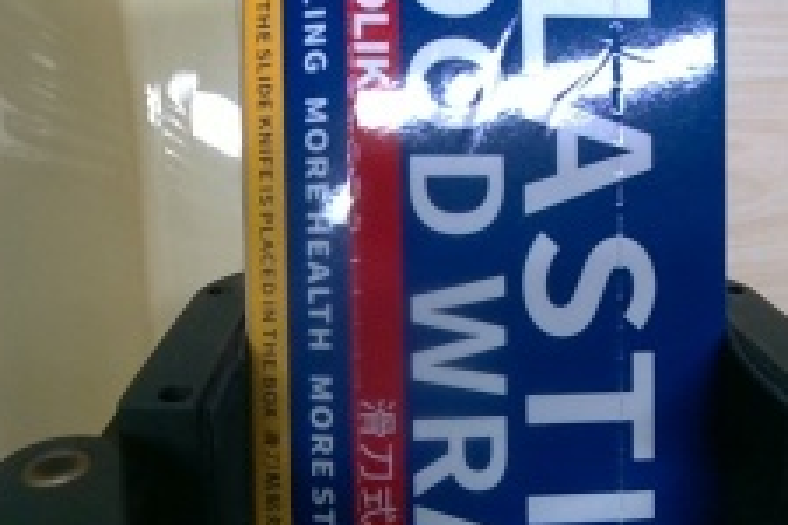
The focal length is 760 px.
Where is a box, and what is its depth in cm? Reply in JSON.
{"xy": [485, 12], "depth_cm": 8.0}
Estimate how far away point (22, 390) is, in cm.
20.9
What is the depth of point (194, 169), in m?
0.34
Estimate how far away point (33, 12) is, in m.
0.24
